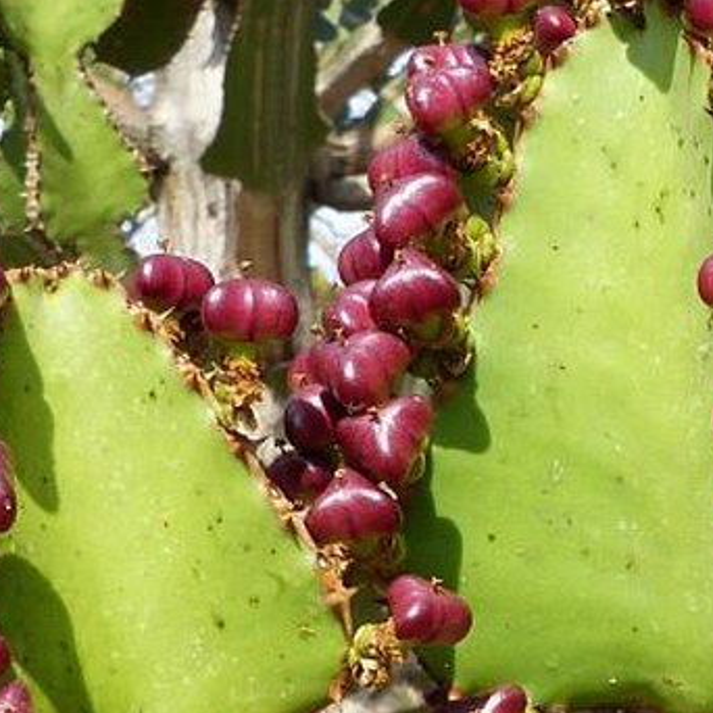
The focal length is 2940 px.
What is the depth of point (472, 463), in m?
0.45
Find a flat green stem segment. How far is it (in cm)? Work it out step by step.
Location: (595, 418)
Opposite edges: (607, 23), (607, 699)
Span in the image = 699 - 23 = 676 px
Physical span: about 10.3 cm
Distance from the camera = focal length * physical span / span in the image = 2940 * 10.3 / 676 = 44.8 cm
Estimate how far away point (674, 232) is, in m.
0.45
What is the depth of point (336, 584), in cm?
42.5
